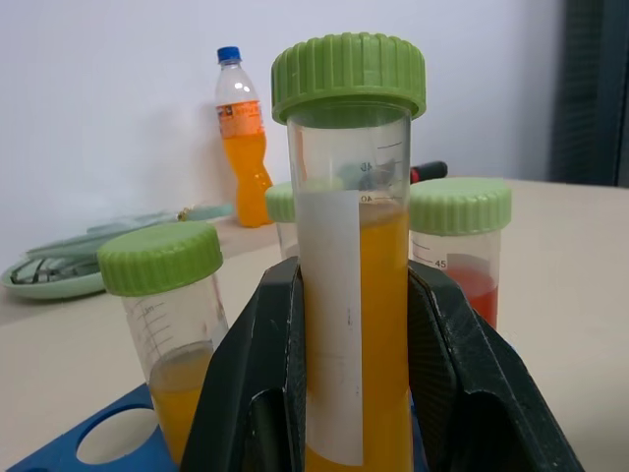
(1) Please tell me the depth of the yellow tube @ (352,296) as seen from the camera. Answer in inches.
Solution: 3.1 inches
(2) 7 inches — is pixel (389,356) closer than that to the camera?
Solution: yes
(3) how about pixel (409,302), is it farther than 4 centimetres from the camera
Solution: yes
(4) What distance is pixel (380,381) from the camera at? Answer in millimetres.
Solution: 83 millimetres
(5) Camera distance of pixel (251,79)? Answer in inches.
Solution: 24.5 inches
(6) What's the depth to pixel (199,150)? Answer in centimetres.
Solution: 60.2 centimetres
